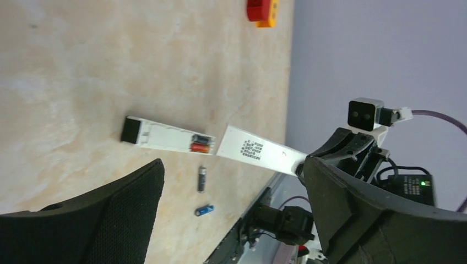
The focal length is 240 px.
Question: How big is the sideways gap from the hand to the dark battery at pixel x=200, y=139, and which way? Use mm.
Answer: left: 52

